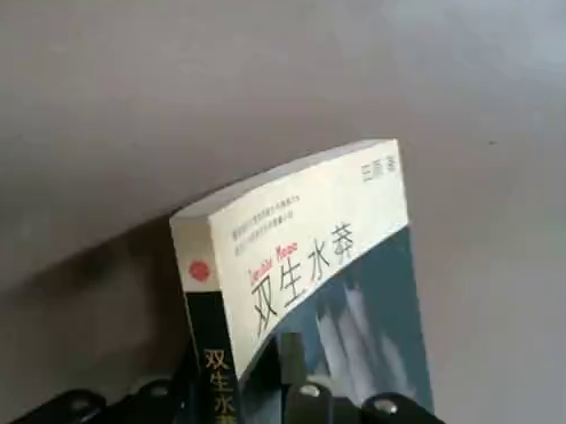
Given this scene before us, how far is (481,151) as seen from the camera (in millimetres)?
361

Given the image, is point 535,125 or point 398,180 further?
point 535,125

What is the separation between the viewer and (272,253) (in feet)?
0.455

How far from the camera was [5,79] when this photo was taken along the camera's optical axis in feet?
0.425

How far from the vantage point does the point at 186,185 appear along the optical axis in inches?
6.79

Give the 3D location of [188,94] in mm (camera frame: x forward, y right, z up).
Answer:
(173, -37, 46)

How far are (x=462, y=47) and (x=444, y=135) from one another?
7.7 cm

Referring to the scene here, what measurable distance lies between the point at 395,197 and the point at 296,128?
5.9cm

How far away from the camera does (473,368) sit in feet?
1.142

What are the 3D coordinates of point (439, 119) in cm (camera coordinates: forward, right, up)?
(31.4, 11.0, 6.5)

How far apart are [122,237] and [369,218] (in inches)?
4.13

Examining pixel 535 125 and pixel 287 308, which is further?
pixel 535 125

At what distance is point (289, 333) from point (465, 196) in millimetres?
245

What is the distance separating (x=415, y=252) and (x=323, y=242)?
143mm

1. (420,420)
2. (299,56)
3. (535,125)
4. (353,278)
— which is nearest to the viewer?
(420,420)

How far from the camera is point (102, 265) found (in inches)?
5.88

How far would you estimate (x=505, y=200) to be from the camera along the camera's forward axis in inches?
15.52

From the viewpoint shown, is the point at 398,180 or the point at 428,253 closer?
the point at 398,180

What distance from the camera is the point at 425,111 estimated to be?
30.0cm

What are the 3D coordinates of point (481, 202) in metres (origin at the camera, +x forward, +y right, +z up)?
(0.361, 0.160, 0.007)

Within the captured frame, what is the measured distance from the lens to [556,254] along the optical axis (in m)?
0.491

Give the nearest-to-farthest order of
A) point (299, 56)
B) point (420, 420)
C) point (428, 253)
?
point (420, 420)
point (299, 56)
point (428, 253)

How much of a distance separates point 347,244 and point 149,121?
0.091 metres
